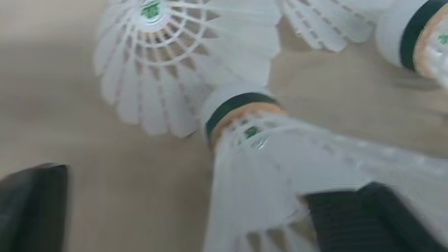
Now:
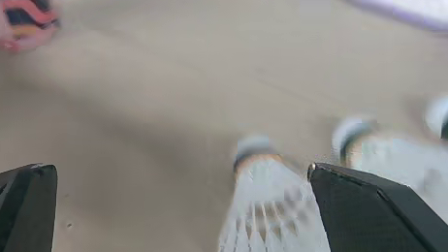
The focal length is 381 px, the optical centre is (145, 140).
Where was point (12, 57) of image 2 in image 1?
out of view
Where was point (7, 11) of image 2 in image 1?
out of view
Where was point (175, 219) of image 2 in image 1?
[67, 95]
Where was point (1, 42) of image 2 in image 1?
out of view
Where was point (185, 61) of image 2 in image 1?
out of view
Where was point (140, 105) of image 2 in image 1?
[18, 9]
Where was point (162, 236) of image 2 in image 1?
[55, 115]
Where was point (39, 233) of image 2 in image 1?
on the gripper
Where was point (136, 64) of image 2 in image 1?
out of view
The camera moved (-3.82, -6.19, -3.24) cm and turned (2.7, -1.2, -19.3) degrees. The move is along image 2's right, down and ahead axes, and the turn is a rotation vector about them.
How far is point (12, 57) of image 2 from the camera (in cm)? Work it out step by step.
In image 1: out of view, so can't triangulate
Depth by eye ≈ 31.1 cm
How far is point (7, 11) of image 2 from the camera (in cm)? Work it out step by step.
In image 1: out of view, so can't triangulate
Depth by eye ≈ 29.3 cm
